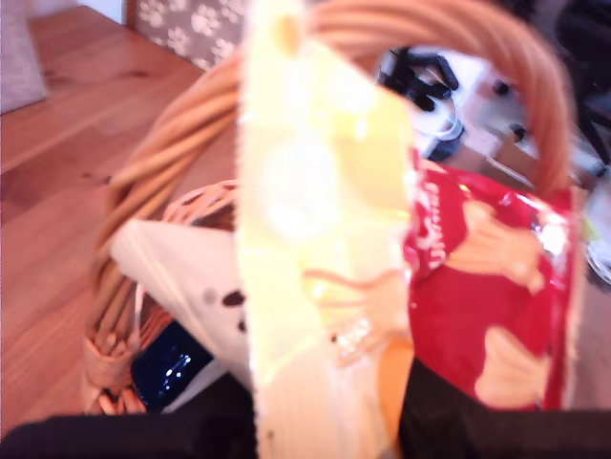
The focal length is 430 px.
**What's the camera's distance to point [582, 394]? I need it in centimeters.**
33.2cm

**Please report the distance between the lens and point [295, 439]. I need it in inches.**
2.7in

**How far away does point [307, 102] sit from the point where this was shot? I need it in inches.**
3.7in

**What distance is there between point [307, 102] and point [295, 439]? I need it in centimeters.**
6.6cm

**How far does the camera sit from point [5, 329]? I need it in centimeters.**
26.6cm

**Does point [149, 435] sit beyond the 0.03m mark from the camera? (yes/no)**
Yes

